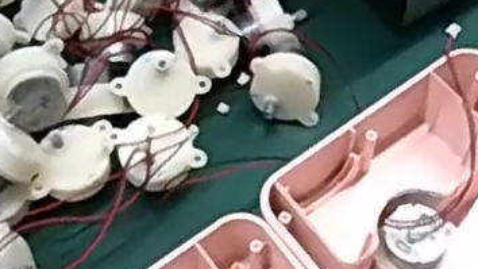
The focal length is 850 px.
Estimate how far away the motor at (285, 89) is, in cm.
39.6
